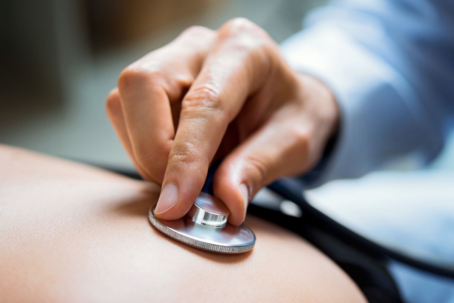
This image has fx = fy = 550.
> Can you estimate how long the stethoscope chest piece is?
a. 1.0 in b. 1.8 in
b
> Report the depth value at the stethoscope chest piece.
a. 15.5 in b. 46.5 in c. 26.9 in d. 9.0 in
d
